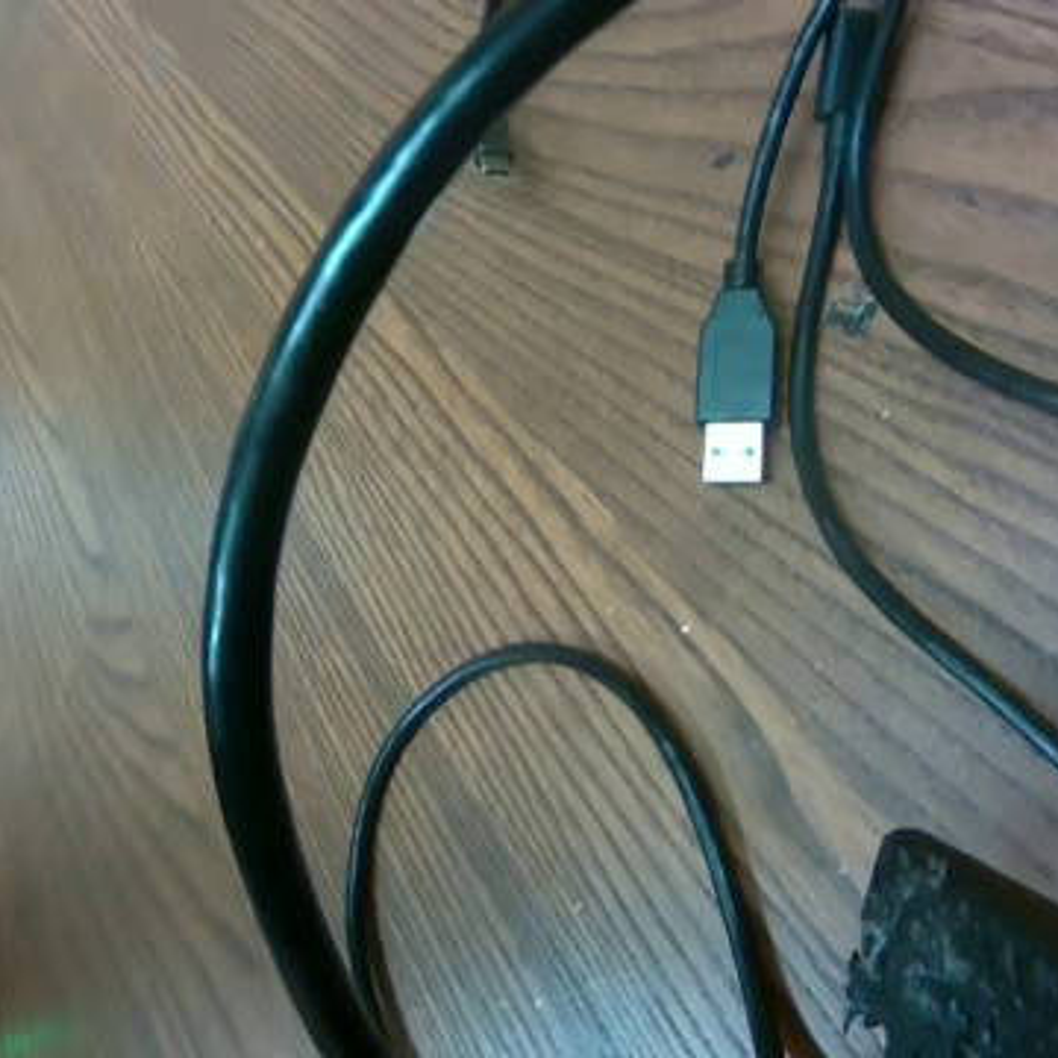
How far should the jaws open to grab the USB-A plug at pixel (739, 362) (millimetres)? roughly 16 millimetres
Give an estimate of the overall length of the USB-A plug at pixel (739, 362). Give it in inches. 1.7 inches or so.
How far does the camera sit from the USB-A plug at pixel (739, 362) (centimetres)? Roughly 20.3 centimetres from the viewpoint.
